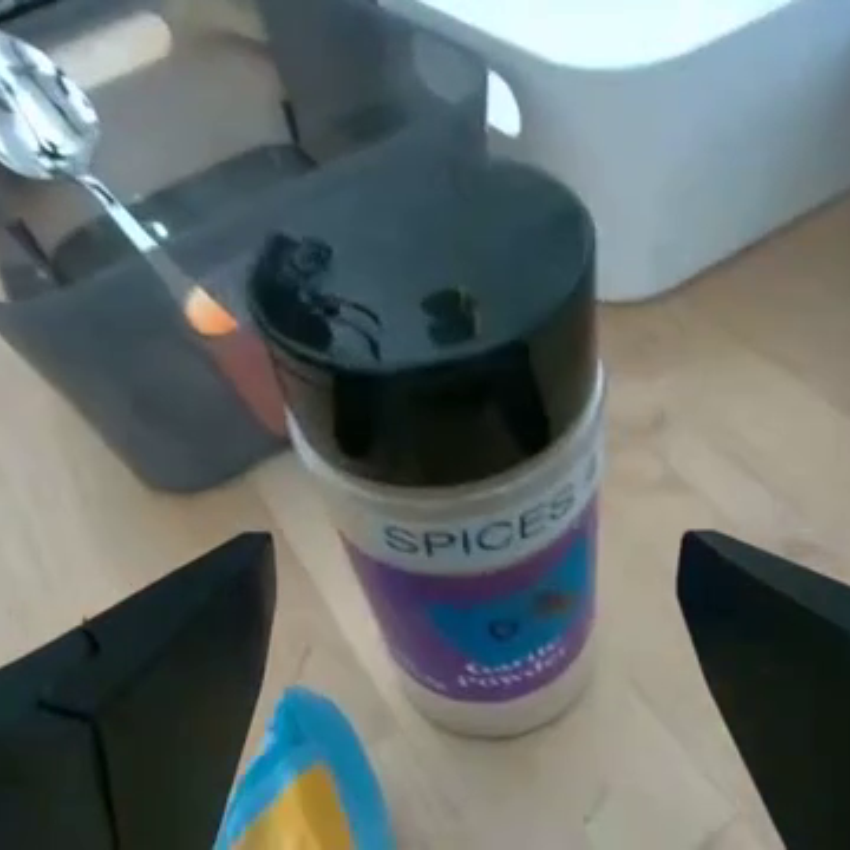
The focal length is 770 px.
alignment move for the spice jar at (456, 449)? 3 millimeters to the left; 19 millimeters up.
Camera view: the spoon at (31, 105) left or right of the gripper? Left.
Q: Based on the wrist camera image, which vertical direction must the end effector shift to point directly at the spoon at (31, 105)? Up.
Tell me the along-axis distance from the gripper's tips to the spoon at (31, 105). Roughly 208 millimeters.
i need the depth for the spice jar at (456, 449) Roughly 99 millimeters.
